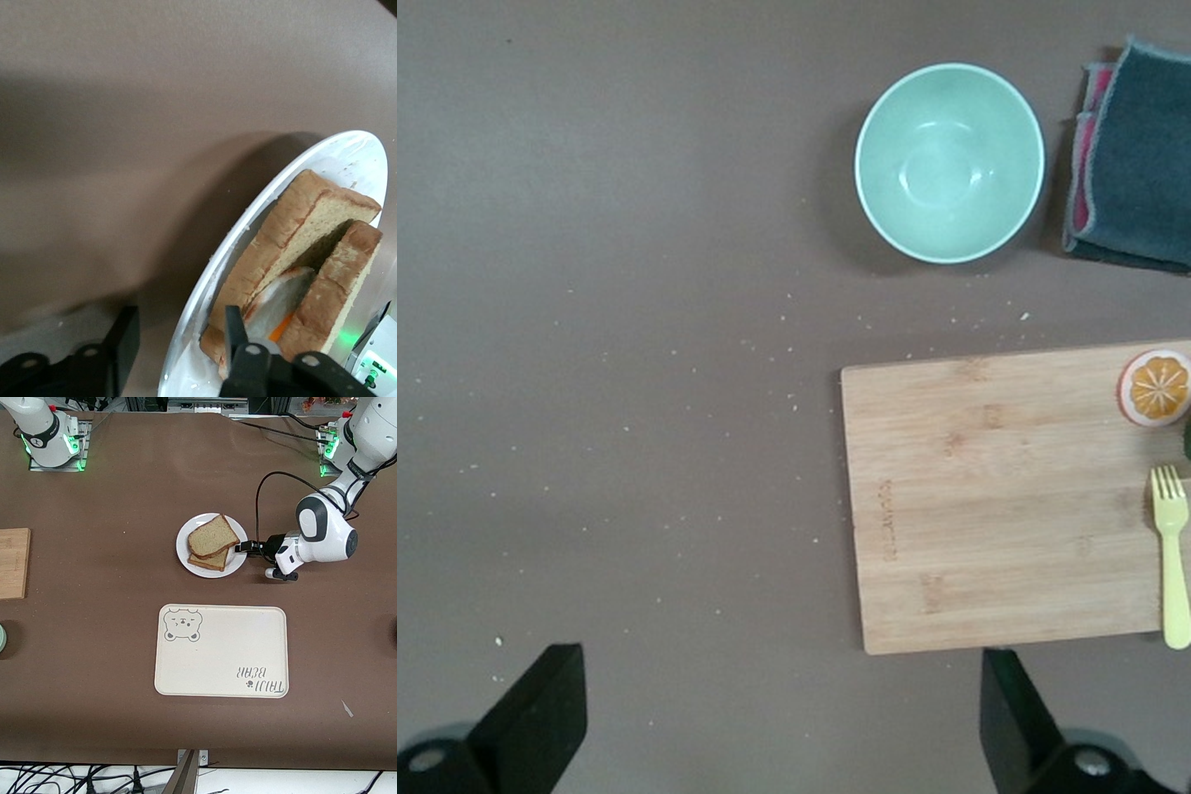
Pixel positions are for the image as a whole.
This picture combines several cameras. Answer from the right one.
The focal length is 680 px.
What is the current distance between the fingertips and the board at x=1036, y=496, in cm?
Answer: about 39.0 cm
